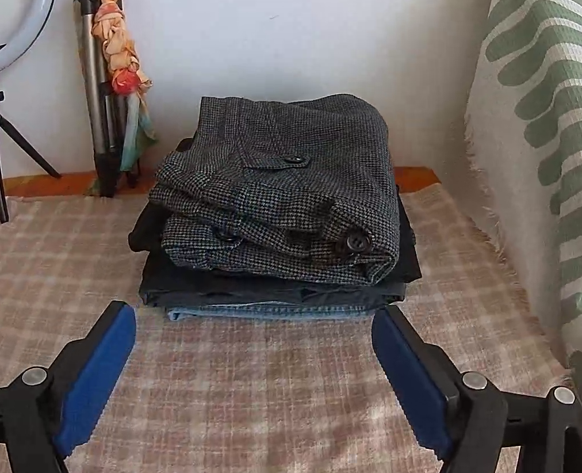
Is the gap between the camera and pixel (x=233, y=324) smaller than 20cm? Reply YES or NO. NO.
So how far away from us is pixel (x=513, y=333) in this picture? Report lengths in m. 0.301m.
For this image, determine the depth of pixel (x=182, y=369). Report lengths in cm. 25.8cm.
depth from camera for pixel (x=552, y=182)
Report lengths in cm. 30.4cm.
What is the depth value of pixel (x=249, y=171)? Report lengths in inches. 10.1in.
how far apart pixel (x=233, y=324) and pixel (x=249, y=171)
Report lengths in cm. 13.2cm.
